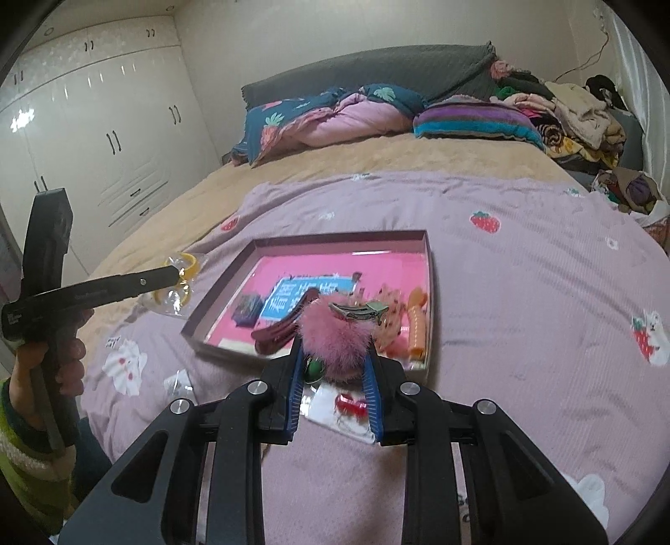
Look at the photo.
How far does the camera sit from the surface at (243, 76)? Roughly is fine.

185 centimeters

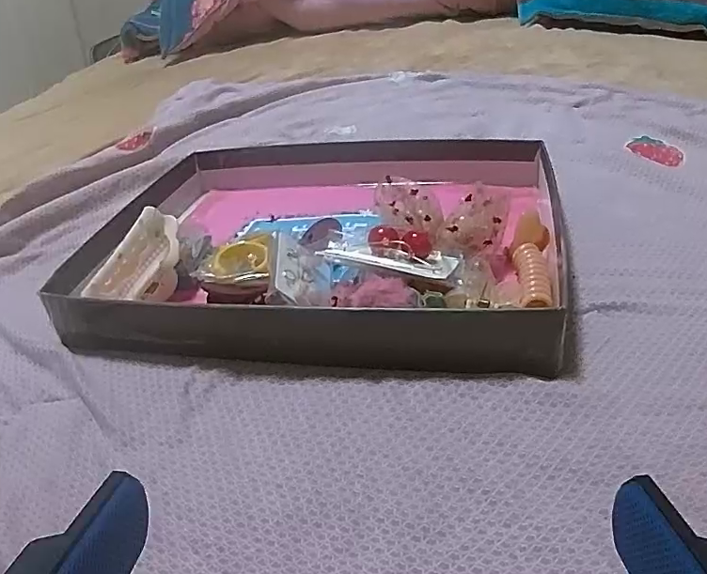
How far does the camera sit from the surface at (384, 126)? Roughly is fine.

58 centimeters

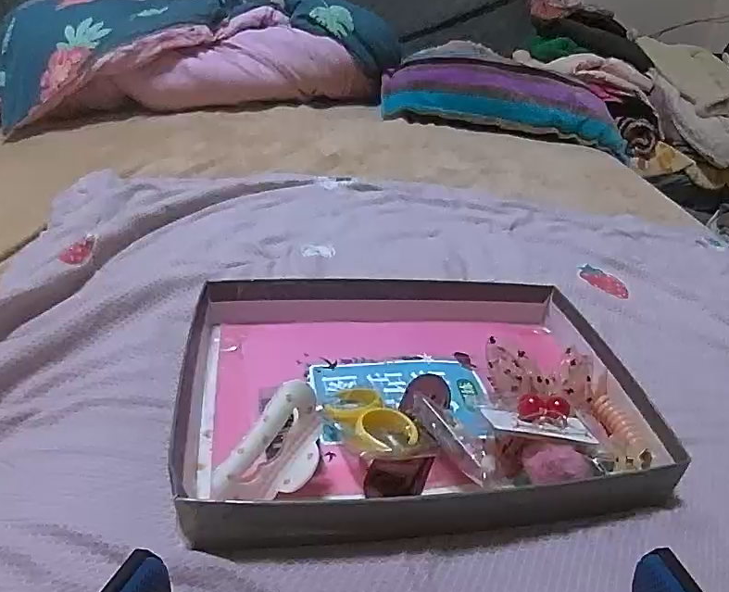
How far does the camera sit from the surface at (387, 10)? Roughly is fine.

193 centimeters

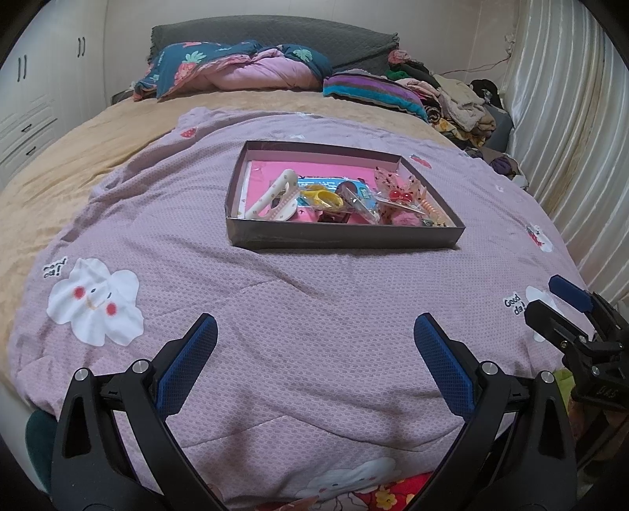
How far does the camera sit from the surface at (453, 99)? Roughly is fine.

137 centimeters

